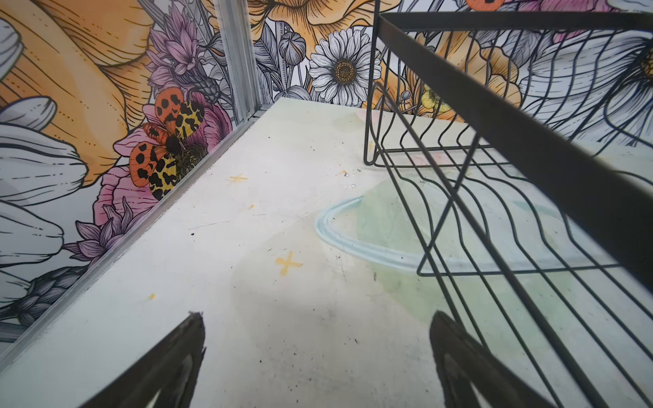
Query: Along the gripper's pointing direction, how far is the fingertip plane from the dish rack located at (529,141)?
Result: 0.010 metres
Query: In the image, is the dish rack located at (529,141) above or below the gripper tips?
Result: above
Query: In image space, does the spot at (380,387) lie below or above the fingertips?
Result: below
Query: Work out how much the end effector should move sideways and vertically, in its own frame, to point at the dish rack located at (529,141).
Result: right by 0.068 metres and up by 0.070 metres
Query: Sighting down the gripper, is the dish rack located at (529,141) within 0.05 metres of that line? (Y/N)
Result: N
